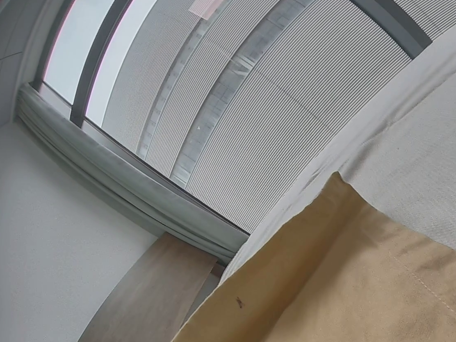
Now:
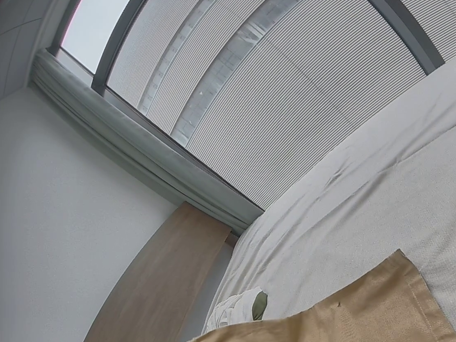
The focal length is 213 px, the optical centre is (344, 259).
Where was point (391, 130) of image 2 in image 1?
[378, 106]
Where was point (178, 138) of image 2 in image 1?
[156, 164]
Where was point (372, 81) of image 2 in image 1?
[355, 75]
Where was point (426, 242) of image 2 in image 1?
out of view
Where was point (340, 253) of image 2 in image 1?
hidden
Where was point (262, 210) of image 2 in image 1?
[248, 234]
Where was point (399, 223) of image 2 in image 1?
[403, 204]
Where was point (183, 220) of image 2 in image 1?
[164, 252]
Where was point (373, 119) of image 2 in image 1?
[359, 112]
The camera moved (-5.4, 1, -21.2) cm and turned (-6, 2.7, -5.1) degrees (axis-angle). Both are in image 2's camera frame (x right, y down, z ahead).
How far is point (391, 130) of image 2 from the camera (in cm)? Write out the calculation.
Match in image 1: (378, 106)
Lens distortion: too large to triangulate
Estimated depth ≈ 63.0 cm
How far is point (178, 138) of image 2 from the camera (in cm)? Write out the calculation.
Match in image 1: (156, 164)
Lens distortion: too large to triangulate
Estimated depth ≈ 105.3 cm
